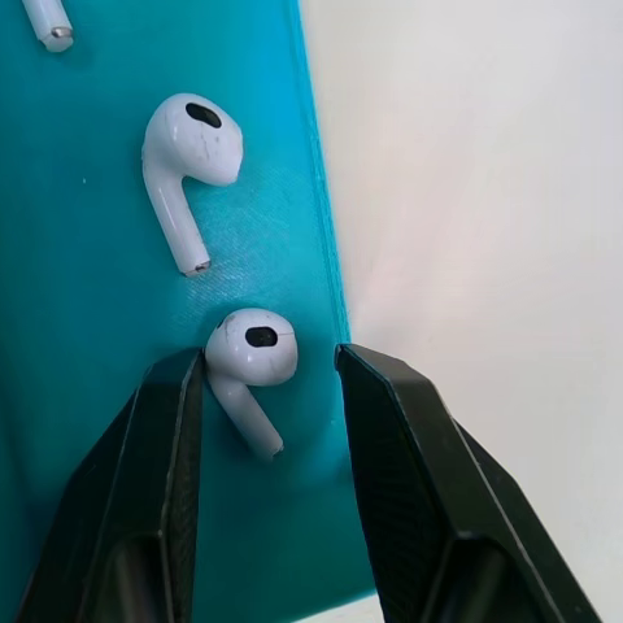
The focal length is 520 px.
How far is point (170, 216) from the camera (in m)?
0.097
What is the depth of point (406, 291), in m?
0.128
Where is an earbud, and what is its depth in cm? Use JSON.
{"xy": [251, 357], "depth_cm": 9.4}
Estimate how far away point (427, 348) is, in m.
0.131
